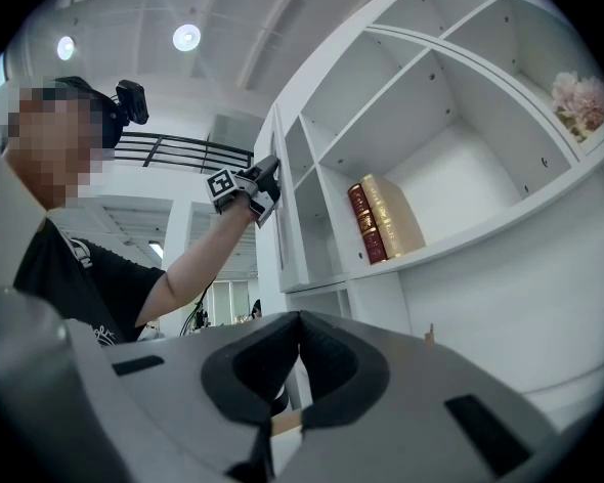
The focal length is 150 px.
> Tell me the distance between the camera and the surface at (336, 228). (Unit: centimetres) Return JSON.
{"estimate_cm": 33.0}
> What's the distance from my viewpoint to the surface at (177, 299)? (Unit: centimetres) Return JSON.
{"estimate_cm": 27.4}
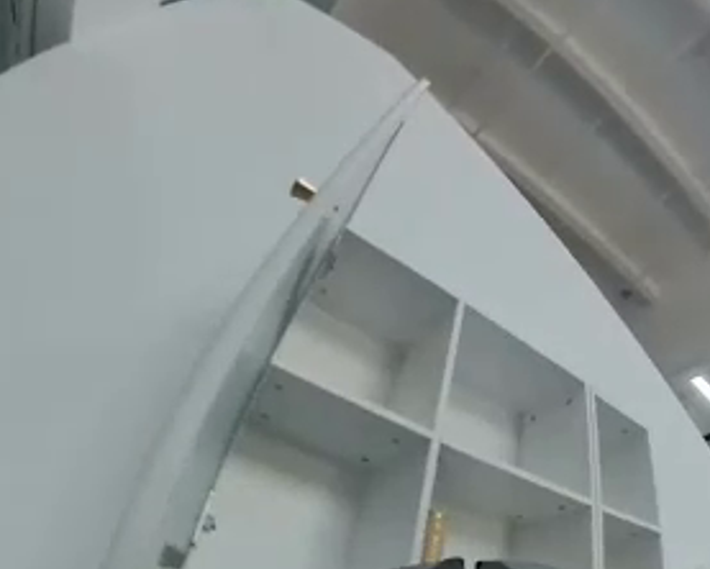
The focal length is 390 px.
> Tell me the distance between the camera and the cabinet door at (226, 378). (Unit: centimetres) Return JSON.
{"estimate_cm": 19.0}
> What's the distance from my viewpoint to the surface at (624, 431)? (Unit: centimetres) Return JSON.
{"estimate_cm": 83.5}
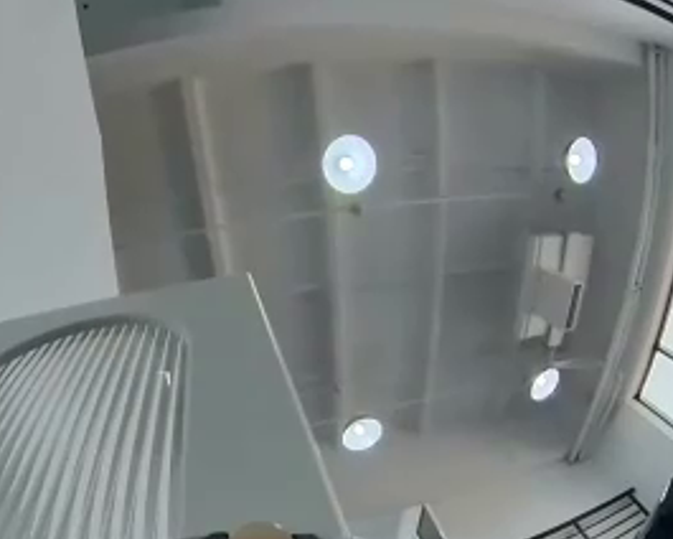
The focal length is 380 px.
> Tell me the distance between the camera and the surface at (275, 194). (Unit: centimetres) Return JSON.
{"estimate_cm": 403.4}
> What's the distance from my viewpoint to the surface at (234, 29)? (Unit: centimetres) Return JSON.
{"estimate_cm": 288.6}
